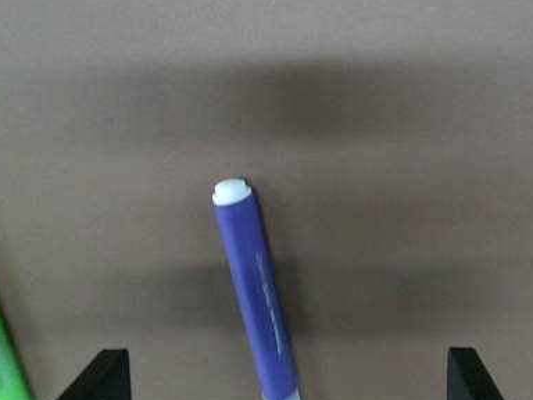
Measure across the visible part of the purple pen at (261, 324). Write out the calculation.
Physical span ~ 1.6 cm
Edge pixels: (245, 329), (283, 319)
Span in the image = sqrt((283 - 245)**2 + (329 - 319)**2) = 39 px
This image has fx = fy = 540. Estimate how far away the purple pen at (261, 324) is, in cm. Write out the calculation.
Distance = focal length * physical span / span in the image = 540 * 1.6 / 39 = 22.2 cm
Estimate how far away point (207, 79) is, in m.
0.197
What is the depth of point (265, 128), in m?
0.202
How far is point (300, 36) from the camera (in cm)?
19.2
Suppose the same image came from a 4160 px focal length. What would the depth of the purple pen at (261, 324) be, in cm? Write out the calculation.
Distance = focal length * physical span / span in the image = 4160 * 1.6 / 39 = 170.7 cm
